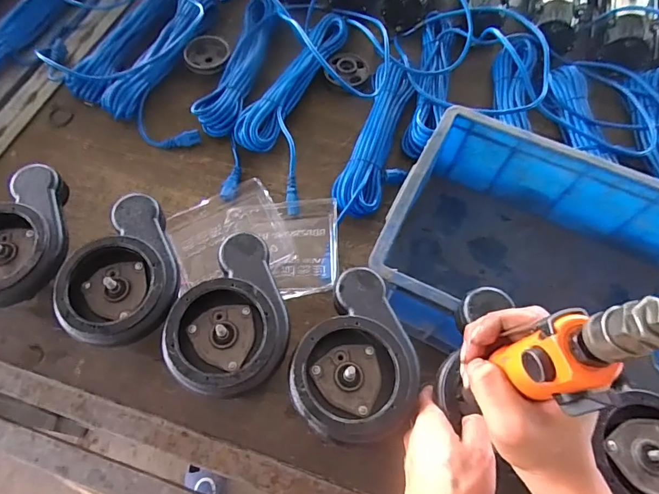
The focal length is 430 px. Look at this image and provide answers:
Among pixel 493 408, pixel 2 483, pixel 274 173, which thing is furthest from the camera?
pixel 2 483

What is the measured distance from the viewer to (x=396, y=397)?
0.398m

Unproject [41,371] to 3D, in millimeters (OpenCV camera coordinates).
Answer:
(-400, 173, 568)

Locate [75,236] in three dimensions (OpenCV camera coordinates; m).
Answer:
(-0.417, -0.017, 0.678)

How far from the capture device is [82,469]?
19.81 inches

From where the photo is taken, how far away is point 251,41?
859 millimetres

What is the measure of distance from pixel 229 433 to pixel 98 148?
1.808ft

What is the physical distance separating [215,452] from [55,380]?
23.6cm

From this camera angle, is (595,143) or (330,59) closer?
(595,143)

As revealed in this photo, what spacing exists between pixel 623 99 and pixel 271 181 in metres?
0.666

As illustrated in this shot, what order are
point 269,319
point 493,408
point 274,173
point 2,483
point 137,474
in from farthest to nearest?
point 2,483 → point 274,173 → point 137,474 → point 269,319 → point 493,408

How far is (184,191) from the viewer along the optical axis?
2.388 feet

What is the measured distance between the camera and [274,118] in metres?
0.746

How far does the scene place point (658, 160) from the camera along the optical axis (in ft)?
2.506

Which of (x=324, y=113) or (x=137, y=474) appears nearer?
(x=137, y=474)

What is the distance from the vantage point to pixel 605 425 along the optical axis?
0.405m

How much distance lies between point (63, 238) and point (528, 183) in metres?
0.640

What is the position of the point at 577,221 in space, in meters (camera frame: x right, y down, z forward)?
(0.381, -0.040, 0.695)

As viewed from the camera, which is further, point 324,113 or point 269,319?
point 324,113

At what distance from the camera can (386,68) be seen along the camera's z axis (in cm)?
79.6

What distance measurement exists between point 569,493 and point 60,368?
0.595m

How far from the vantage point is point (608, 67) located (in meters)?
0.837

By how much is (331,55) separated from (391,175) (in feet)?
1.009
